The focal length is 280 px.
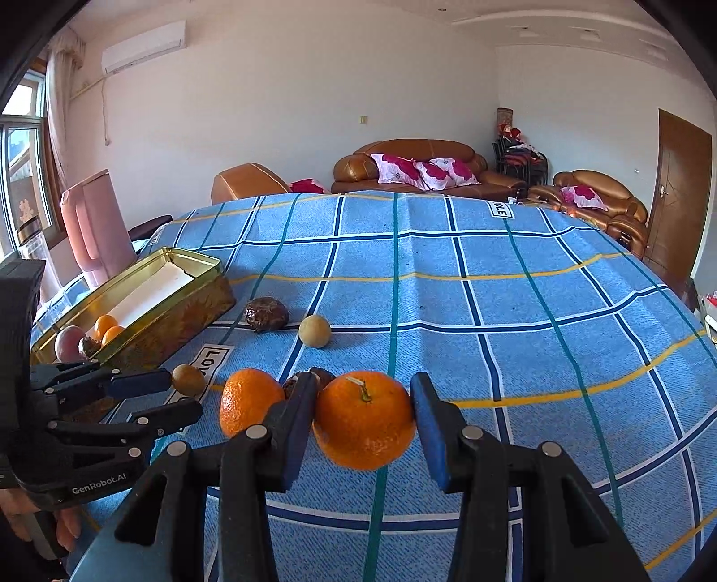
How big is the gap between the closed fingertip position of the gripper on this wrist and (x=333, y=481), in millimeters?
62

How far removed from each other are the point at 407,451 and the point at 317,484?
5.4 centimetres

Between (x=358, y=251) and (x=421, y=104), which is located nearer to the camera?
(x=358, y=251)

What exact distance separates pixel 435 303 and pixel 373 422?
174 millimetres

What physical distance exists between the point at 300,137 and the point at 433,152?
4.697 ft

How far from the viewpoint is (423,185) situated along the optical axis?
2238 mm

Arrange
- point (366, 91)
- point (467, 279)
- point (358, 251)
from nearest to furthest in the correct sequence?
point (467, 279) < point (358, 251) < point (366, 91)

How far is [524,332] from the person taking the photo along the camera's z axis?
21.2 centimetres

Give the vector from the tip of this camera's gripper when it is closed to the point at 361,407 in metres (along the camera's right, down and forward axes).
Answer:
(-0.001, 0.001, -0.029)

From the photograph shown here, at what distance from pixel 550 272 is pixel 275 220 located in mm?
379

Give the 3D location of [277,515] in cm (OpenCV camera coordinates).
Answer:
(-4.6, 11.2, 11.1)

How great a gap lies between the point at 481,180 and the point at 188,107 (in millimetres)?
3142

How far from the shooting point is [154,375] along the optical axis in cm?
15.8

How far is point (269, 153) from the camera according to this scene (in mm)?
2143

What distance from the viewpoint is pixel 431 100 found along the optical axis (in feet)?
8.395

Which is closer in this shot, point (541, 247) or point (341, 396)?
point (341, 396)

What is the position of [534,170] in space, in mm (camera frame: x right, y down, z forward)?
(2292, -1825, 2784)

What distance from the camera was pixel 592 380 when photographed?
0.155 m

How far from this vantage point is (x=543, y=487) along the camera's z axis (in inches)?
1.90

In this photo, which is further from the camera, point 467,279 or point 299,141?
point 299,141

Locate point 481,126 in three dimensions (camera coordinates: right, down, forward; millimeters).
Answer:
(1717, -2631, 3055)

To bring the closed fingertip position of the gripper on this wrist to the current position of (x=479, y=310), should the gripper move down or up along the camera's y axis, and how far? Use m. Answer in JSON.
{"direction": "up", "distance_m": 0.034}

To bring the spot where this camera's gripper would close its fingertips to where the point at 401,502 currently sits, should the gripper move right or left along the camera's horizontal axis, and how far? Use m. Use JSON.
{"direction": "right", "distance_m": 0.020}

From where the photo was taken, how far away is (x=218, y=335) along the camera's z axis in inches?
9.49

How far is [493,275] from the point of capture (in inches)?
10.92

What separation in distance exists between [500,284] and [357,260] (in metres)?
0.167

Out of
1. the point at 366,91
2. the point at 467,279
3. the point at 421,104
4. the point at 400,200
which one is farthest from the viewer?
the point at 421,104
